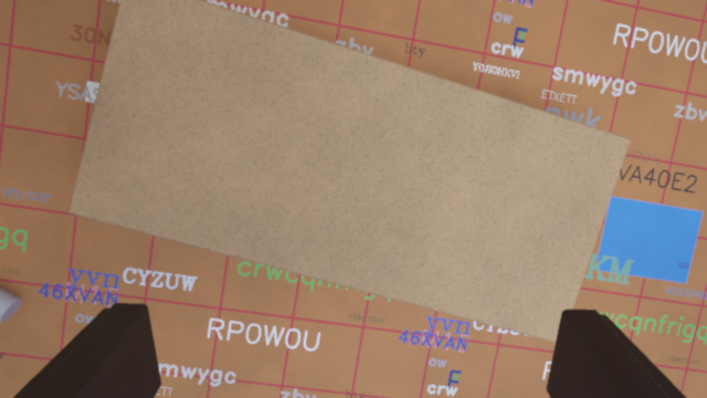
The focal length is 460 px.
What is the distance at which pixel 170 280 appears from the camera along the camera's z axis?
0.239 m

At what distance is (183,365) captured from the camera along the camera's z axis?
24.5cm

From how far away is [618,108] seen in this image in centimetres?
24.9

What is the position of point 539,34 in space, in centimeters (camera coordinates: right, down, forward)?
(9.9, -8.7, 24.2)

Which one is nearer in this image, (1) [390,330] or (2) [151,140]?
(2) [151,140]

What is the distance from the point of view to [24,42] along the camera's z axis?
222 mm

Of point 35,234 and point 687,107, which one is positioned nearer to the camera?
point 35,234

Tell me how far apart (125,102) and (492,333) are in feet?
0.719

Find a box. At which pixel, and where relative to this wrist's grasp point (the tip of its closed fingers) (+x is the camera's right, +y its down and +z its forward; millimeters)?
(343,166), offset (-5, -47, 98)

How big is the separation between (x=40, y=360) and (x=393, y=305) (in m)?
0.188

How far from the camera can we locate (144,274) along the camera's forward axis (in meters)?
0.238

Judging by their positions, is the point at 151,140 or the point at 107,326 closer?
the point at 107,326

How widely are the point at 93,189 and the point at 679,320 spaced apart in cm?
31.8

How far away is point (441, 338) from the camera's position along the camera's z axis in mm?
255

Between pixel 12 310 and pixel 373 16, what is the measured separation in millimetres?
235

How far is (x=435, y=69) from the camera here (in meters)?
0.239

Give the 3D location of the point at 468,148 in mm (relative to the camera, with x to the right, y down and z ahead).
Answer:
(51, -22, 202)

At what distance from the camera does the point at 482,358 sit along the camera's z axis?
258 millimetres
